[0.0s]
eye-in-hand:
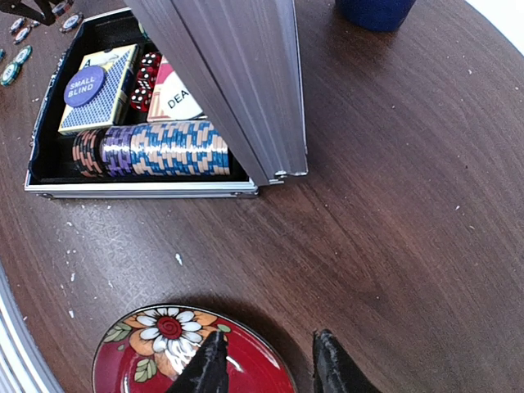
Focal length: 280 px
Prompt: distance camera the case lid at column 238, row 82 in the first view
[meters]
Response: About 0.074 meters.

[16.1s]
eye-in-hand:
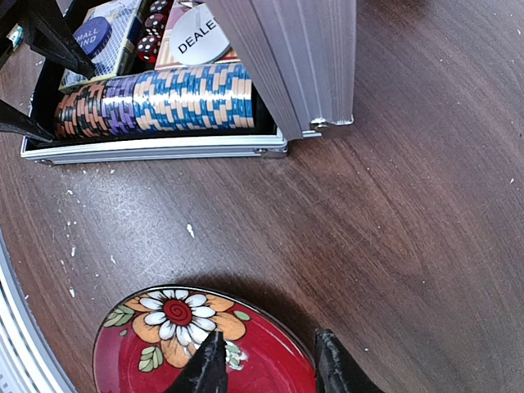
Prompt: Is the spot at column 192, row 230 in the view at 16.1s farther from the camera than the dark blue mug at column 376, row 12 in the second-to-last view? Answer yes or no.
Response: No.

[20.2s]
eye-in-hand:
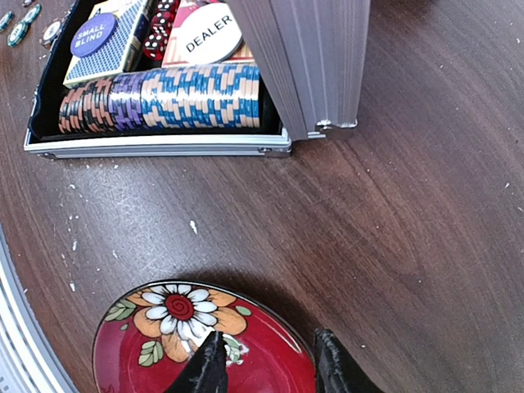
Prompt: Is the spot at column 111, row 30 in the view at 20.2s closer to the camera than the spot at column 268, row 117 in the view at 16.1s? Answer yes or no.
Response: No.

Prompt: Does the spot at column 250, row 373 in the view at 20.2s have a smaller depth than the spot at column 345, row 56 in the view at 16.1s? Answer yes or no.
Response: No.

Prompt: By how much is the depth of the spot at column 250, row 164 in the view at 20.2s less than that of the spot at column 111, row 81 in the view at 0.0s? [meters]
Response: 0.032 meters.

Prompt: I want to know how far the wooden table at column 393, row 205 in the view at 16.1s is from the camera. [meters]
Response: About 0.159 meters.

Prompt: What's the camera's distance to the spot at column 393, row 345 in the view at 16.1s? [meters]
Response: About 0.146 meters.

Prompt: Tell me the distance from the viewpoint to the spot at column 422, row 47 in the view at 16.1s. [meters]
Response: About 0.171 meters.

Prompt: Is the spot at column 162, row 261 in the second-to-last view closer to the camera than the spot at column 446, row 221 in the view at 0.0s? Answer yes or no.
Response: Yes.

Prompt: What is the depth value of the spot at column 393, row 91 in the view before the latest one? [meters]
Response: About 0.169 meters.

